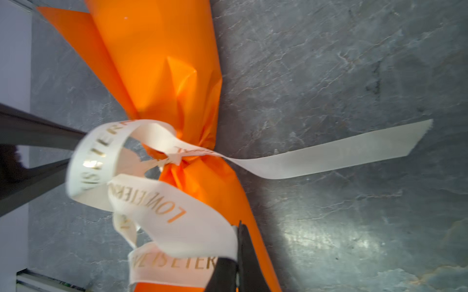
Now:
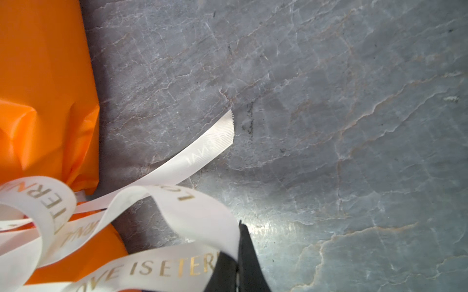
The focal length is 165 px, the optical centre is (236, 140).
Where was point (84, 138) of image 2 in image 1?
[213, 103]
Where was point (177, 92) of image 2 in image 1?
[291, 61]
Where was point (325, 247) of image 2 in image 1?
out of view
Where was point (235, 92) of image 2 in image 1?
[357, 54]
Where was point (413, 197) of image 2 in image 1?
out of view
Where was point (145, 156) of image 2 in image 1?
[257, 122]
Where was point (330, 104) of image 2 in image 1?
out of view
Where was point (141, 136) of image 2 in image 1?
[253, 104]
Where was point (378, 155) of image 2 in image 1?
out of view
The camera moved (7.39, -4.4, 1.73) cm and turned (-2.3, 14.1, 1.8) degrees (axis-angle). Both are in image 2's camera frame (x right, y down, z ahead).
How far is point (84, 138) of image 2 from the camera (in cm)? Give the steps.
Same point in image 1: (213, 103)
Lens distortion: small
Corrected for the turn = (213, 103) rotated by (2.3, -14.1, -1.8) degrees = (167, 95)
Parallax in x = 167 - 84 = 83 px
Pixels from centre = 167 - 236 = -69 px
Depth = (focal length * move right - pixels from centre * move ahead) / parallax = (165 * 7.39 - (-69) * 1.73) / 83 = (1219.35 - (-119.37)) / 83 = 1338.72 / 83 = 16.1 cm
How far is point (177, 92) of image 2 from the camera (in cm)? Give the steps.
Same point in image 1: (291, 61)
Lens distortion: small, but non-square pixels can throw off triangulation
Estimated depth: about 17.2 cm
